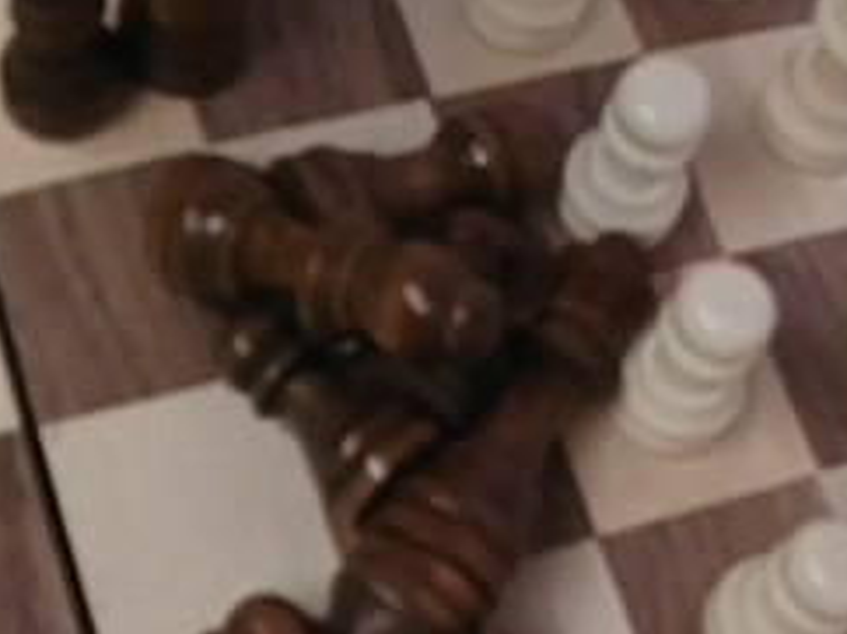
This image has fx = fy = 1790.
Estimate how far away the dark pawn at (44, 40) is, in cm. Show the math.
Physical size ≈ 1.2 cm
Opposite edges: (8, 40), (113, 40)
Size in the image = 113 - 8 = 105 px
Distance from the camera = focal length · physical size / size in the image = 1790 · 1.2 / 105 = 20.5 cm
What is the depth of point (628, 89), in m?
0.198
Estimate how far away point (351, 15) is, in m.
0.224
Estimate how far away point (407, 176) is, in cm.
20.6
